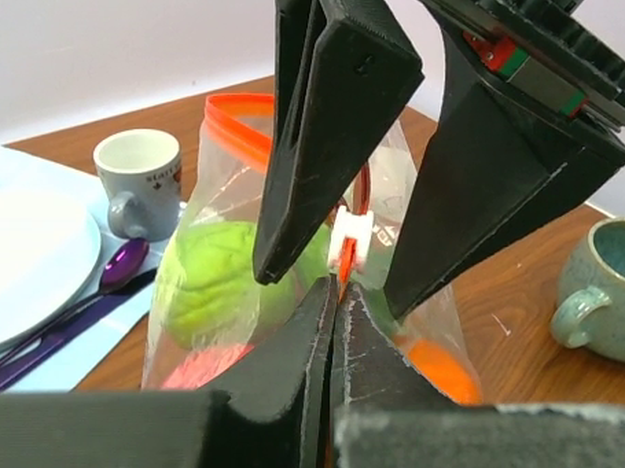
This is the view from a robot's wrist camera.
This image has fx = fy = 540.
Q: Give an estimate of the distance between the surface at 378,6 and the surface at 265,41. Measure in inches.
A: I get 28.5 in.
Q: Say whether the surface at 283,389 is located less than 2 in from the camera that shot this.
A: no
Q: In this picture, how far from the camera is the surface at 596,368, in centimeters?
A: 40.8 cm or so.
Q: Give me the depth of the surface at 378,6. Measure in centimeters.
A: Estimated at 12.0 cm.
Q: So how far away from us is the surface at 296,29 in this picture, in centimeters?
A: The surface at 296,29 sits about 15.6 cm away.
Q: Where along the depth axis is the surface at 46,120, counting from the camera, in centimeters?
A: 67.0 cm or so.
